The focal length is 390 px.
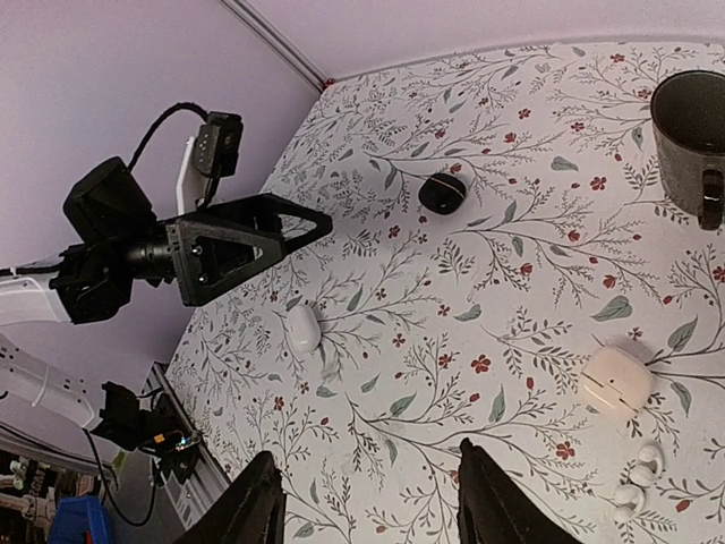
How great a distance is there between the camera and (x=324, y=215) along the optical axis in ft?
1.11

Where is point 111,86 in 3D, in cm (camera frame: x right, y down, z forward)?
(-46.9, -34.0, 55.7)

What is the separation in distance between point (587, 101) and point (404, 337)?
1.077 feet

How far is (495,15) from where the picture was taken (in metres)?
0.46

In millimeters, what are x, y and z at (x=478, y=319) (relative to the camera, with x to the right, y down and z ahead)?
(103, 44, 335)

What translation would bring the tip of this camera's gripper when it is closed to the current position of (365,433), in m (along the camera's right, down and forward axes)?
(0.000, 0.107, 0.260)

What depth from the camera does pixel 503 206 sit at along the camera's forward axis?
37.0cm

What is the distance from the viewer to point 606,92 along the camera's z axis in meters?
0.34

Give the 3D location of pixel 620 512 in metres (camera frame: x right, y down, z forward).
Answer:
(0.172, 0.163, 0.184)

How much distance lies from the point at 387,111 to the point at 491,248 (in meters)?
0.33

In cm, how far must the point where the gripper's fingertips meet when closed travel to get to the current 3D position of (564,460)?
22.1

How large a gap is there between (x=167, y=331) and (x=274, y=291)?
1.181 ft

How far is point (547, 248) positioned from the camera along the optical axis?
0.32 m

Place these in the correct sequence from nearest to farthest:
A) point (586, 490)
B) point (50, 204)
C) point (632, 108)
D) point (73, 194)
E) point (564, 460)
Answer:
point (586, 490), point (564, 460), point (73, 194), point (632, 108), point (50, 204)

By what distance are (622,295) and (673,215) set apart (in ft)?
0.28

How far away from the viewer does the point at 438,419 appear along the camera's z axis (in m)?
0.31

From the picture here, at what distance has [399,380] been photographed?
1.173ft

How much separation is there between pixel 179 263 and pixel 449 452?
26.1 cm

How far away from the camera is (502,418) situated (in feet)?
0.92

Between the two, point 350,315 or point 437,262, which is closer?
point 437,262

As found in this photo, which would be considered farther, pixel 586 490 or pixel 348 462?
pixel 348 462

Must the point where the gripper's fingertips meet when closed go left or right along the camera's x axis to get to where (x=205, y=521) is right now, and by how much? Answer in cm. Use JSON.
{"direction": "left", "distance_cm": 3.2}

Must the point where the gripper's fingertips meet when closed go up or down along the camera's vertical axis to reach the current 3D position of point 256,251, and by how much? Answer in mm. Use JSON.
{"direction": "up", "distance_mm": 66}

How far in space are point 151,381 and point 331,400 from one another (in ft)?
1.71

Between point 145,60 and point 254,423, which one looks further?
point 145,60

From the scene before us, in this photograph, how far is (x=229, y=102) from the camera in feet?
2.38

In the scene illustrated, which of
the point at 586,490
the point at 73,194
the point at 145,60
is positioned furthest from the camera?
the point at 145,60
